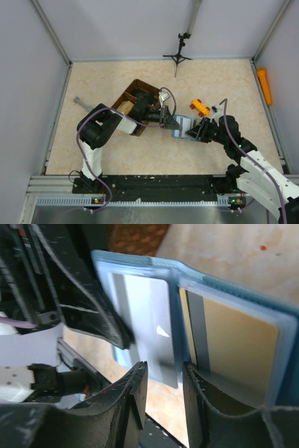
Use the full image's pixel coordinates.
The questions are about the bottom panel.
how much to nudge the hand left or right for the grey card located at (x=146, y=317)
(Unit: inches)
Left by 0.4 inches
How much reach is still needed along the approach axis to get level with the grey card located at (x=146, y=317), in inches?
0.7 inches
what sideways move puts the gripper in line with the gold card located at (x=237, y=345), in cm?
Right by 3.8 centimeters
